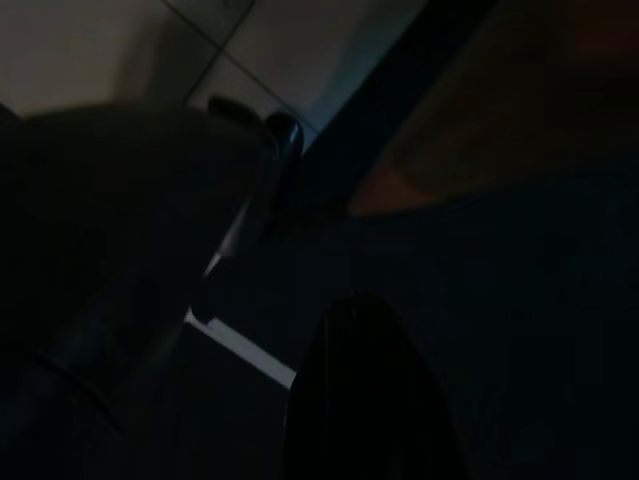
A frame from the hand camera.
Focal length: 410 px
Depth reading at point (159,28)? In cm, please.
51.9 centimetres.
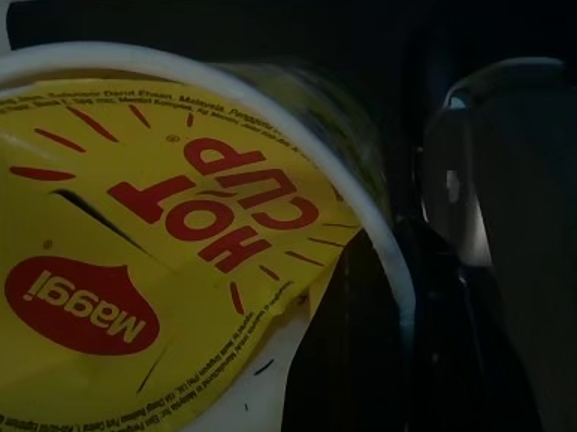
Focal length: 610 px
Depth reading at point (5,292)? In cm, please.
11.0 centimetres.
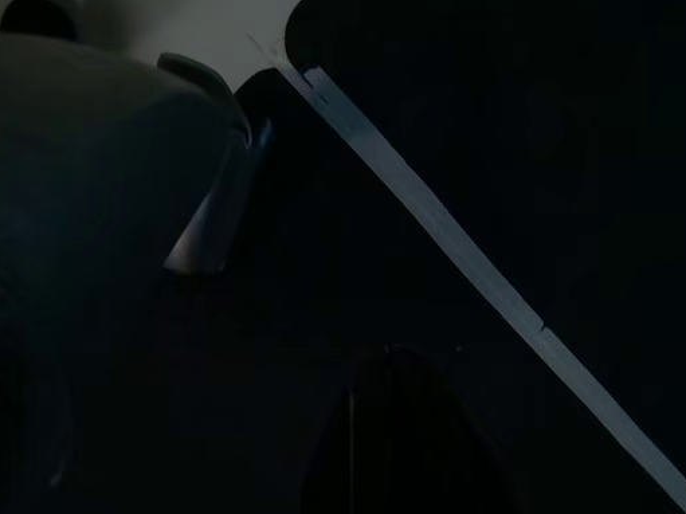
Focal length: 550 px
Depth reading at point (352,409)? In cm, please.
8.4 centimetres.
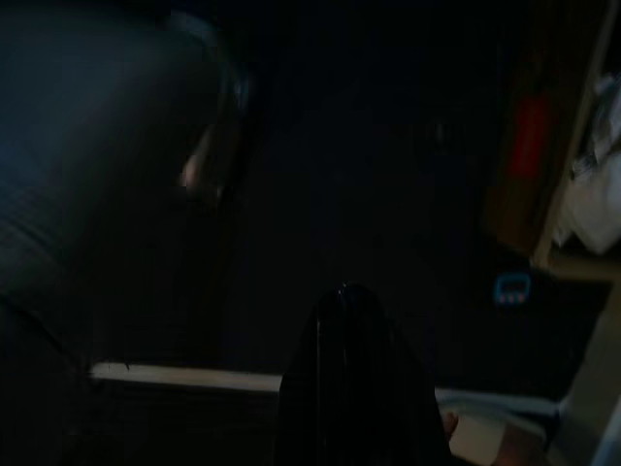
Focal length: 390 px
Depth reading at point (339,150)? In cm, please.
55.6 centimetres.
